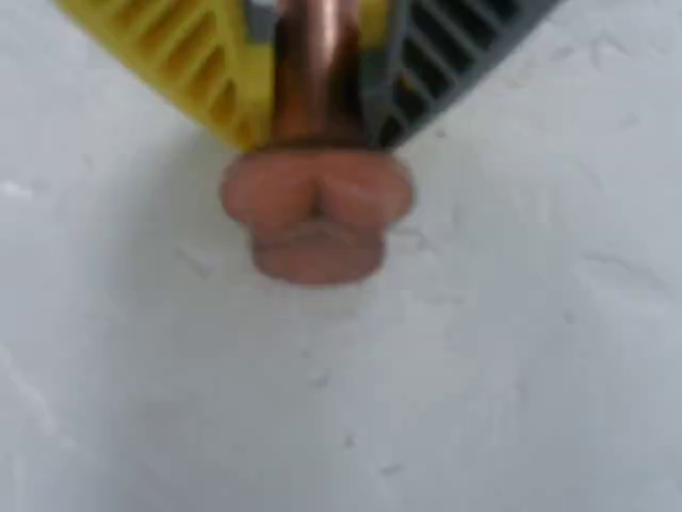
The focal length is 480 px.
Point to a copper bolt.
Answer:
(315, 212)

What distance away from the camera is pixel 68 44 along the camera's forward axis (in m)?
0.110
